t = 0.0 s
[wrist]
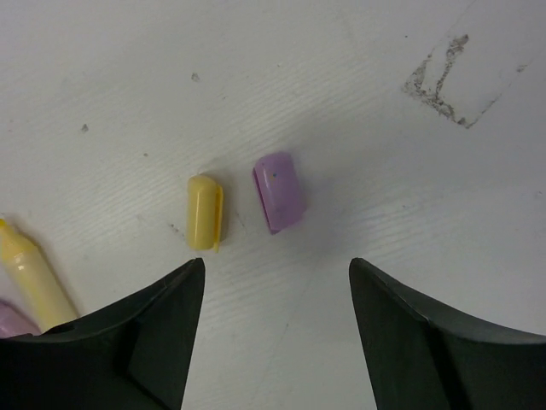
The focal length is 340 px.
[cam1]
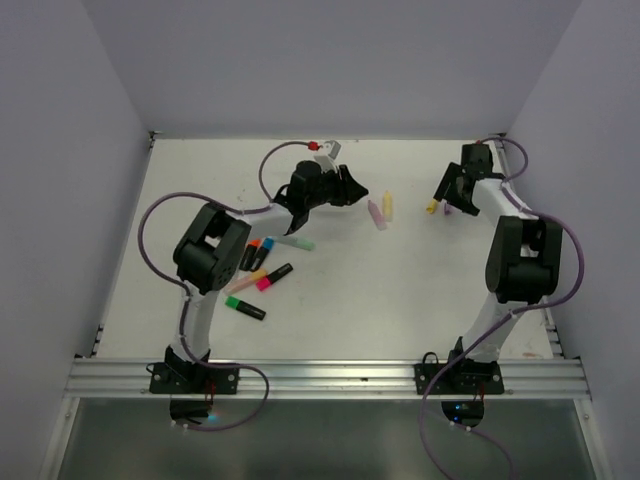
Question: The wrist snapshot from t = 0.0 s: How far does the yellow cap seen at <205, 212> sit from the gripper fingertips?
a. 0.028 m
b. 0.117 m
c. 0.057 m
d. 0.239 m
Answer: c

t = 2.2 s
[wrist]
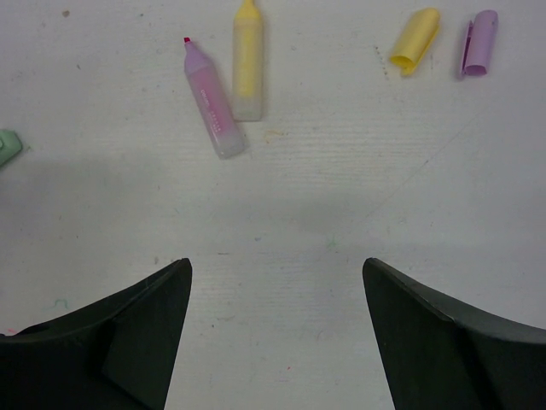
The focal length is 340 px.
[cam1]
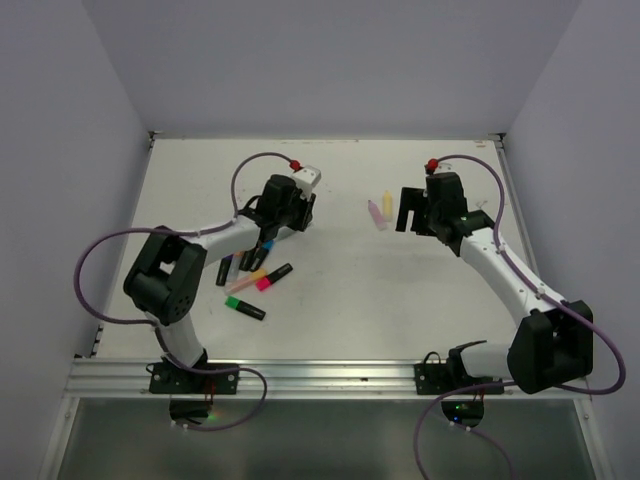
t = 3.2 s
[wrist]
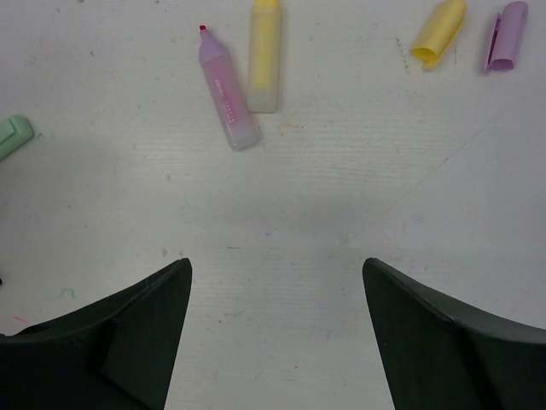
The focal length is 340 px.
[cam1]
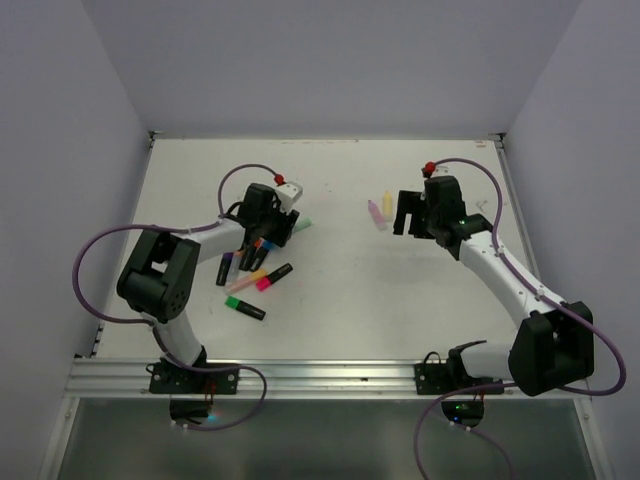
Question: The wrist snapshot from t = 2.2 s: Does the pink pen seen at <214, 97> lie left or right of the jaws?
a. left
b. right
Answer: a

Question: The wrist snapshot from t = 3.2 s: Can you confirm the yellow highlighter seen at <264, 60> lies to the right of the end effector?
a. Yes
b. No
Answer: b

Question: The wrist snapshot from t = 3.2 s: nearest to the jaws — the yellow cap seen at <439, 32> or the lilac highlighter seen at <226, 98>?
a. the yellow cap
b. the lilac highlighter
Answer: b

